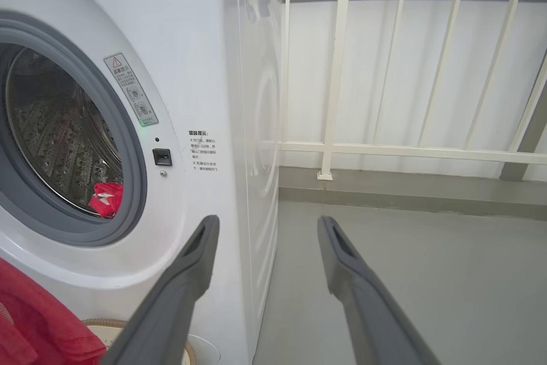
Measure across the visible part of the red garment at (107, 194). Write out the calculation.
True size ~ 6.8 cm
Opposite edges: (100, 215), (112, 182)
Size in the image = sqrt((112 - 100)**2 + (215 - 182)**2) = 35 px
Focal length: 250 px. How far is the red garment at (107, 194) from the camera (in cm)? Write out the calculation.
Distance from the camera = focal length * true size / size in the image = 250 * 6.8 / 35 = 48.6 cm
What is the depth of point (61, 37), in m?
0.266
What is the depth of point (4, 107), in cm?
41.1
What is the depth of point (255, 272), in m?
0.459
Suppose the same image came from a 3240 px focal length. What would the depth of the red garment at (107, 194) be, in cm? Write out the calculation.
Distance from the camera = focal length * true size / size in the image = 3240 * 6.8 / 35 = 629.5 cm
